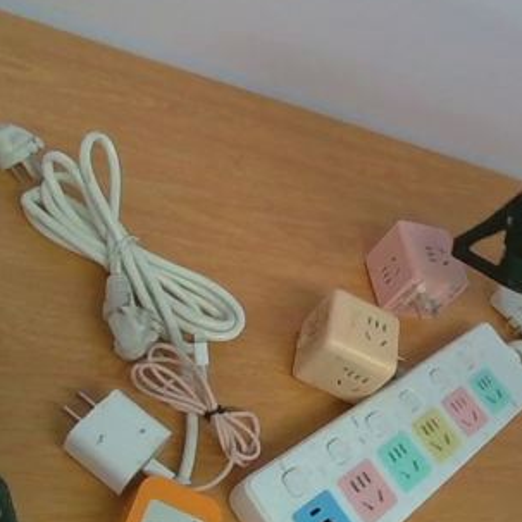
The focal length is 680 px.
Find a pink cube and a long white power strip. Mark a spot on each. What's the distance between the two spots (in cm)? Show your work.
Pink cube: pixel (416, 271), depth ≈ 55.1 cm
Long white power strip: pixel (326, 502), depth ≈ 41.1 cm
Offset across the image ≈ 15.9 cm
Depth offset = 55.1 - 41.1 = 14.0 cm
Distance = √(offset across the image² + depth offset²) = √(15.9² + 14.0²) = 21.2 cm
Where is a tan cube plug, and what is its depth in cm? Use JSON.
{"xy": [347, 352], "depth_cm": 46.0}
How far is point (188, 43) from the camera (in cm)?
63.6
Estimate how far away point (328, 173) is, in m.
0.67
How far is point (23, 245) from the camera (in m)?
0.44
